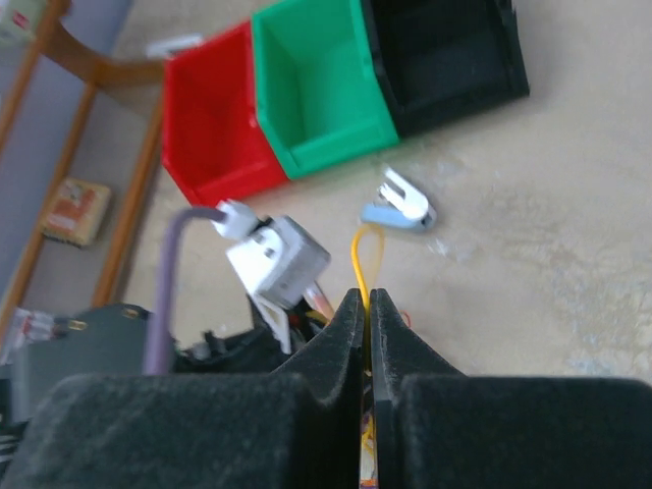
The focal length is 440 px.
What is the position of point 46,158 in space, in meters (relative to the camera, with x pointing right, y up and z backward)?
(-0.403, 0.125, -0.684)

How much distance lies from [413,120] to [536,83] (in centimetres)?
12.2

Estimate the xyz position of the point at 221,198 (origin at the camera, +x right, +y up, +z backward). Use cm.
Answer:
(-11.1, 5.0, -49.4)

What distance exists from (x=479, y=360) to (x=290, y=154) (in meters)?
0.260

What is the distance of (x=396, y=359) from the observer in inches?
3.33

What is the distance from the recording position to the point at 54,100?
685 mm

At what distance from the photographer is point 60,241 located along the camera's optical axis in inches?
24.67

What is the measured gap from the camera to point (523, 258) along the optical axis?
355 mm

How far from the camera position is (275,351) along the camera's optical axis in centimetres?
28.5

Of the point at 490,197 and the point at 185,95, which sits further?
the point at 185,95

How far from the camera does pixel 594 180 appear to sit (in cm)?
34.5

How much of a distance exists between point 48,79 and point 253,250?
23.62 inches

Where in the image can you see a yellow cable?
[359,275]

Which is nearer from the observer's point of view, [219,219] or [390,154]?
[219,219]

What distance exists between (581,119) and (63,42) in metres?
0.633

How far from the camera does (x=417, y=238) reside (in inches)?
15.98

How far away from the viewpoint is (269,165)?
45.6cm

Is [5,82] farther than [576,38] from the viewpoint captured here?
Yes
